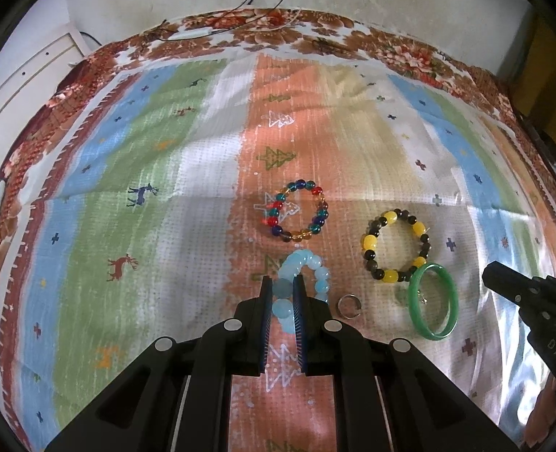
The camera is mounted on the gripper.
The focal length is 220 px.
Depth to pixel (128, 85), please.
a: 34.9 centimeters
b: 20.3 centimeters
Answer: a: 34.9 centimeters
Please report the distance between the lens and pixel (338, 108).
a: 30.1 centimeters
b: 17.2 centimeters
Answer: a: 30.1 centimeters
How far does the camera sit from pixel (400, 170)?
a: 7.8 centimeters
b: 41.0 centimeters
c: 23.6 centimeters
d: 13.6 centimeters
Answer: c: 23.6 centimeters
Taking depth into account, what's the distance between pixel (128, 85) and pixel (414, 298)?
a: 102.6 centimeters
b: 62.9 centimeters
c: 167.5 centimeters
Answer: b: 62.9 centimeters
From where this photo was taken, how far away is pixel (414, 298)?
a: 23.3 centimeters
b: 51.4 centimeters
c: 15.7 centimeters
d: 34.6 centimeters
Answer: c: 15.7 centimeters
What's the depth to pixel (420, 163)?
a: 24.7 centimeters
b: 38.0 centimeters
c: 10.4 centimeters
d: 16.0 centimeters
Answer: a: 24.7 centimeters
Please report the distance between the lens and pixel (337, 302).
a: 9.7 centimeters
b: 16.4 centimeters
c: 27.9 centimeters
d: 5.7 centimeters
Answer: b: 16.4 centimeters
What depth does the camera see pixel (160, 80) at?
a: 20.9 centimeters
b: 34.5 centimeters
c: 12.7 centimeters
Answer: b: 34.5 centimeters
